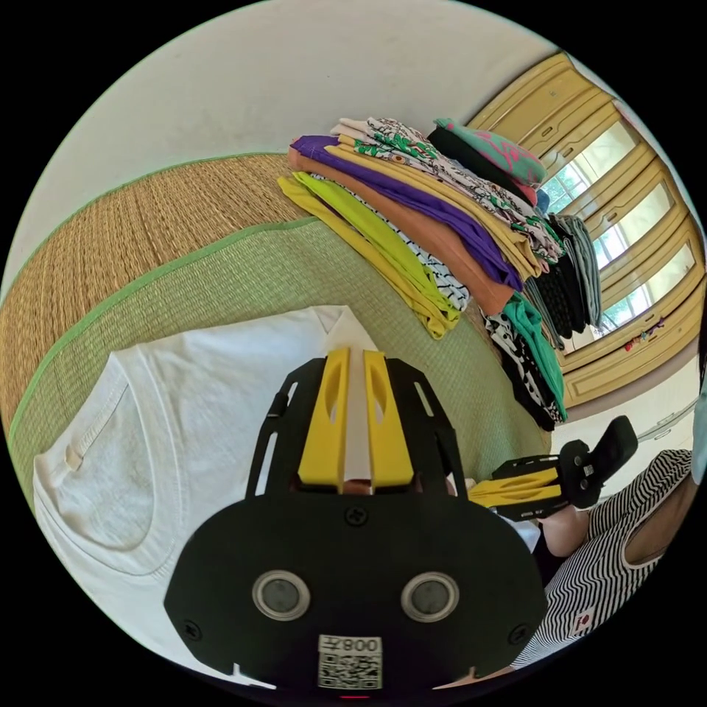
At what distance from the camera does the spot at pixel [234, 322] appear? Round it.
=> approx. 17 centimetres
Tell me which of the spot at pixel [254, 328] and the spot at pixel [306, 478] is more distant from the lens.
=> the spot at pixel [254, 328]
Of the spot at pixel [216, 472] and the spot at pixel [477, 437], which has the smaller depth?
=> the spot at pixel [216, 472]
The spot at pixel [346, 218]: more than 53 centimetres from the lens or not? True or false?
=> false
Please tell me the depth of the spot at pixel [197, 376] as seen from the camera. Round it.
=> approx. 14 centimetres
How long would a straight line from the spot at pixel [216, 472] to the spot at pixel [254, 328] be? Round it.
=> approx. 12 centimetres
From the spot at pixel [197, 376], how far is the spot at pixel [306, 478]? Round it.
=> approx. 14 centimetres
How far does the spot at pixel [477, 437] sit from the spot at pixel [234, 322]? Round it.
=> approx. 34 centimetres
